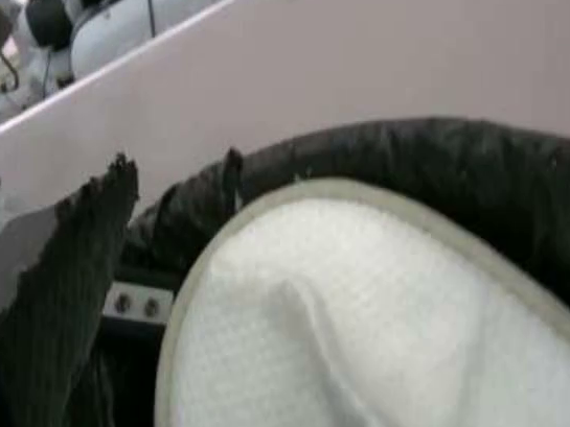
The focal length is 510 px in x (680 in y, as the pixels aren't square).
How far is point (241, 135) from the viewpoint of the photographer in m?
0.609

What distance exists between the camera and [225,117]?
0.599m

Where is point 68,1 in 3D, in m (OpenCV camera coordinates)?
(-0.698, -0.516, 1.651)

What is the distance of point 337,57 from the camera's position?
62.2 centimetres

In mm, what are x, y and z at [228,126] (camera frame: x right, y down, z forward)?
(-66, -77, 603)

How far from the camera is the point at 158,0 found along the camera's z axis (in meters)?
1.032

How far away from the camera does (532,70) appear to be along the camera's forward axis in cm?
72.4

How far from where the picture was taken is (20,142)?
533mm

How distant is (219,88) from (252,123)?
0.171ft

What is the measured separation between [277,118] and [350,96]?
99 millimetres

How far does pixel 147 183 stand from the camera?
1.922ft

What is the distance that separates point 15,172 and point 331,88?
35.9 cm

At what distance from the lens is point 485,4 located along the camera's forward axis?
669mm

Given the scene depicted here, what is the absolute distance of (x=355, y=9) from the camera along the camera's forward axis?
0.613 meters

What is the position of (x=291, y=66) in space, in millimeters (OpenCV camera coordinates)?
(7, -133, 606)

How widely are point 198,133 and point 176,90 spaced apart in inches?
1.77

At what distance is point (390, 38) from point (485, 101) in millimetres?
175
